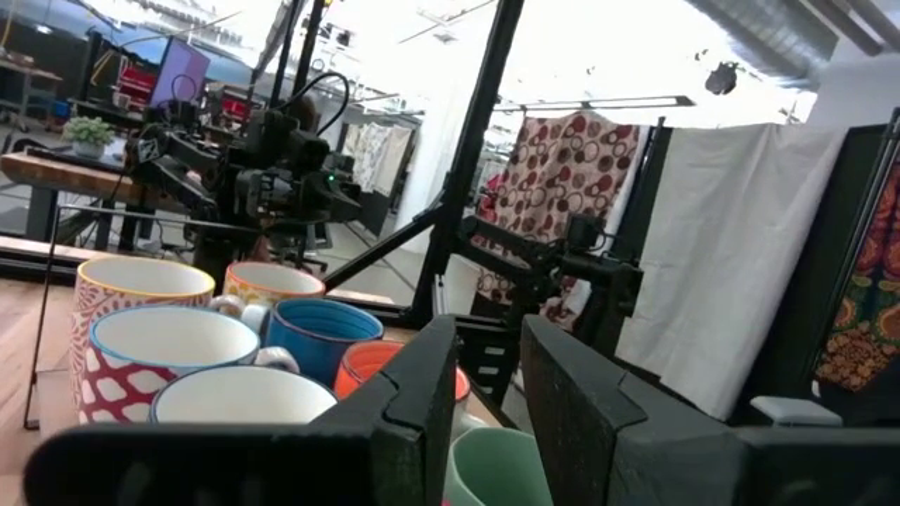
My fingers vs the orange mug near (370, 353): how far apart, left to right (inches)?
2.7 inches to the left

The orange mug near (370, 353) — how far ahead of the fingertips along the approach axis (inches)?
7.1 inches

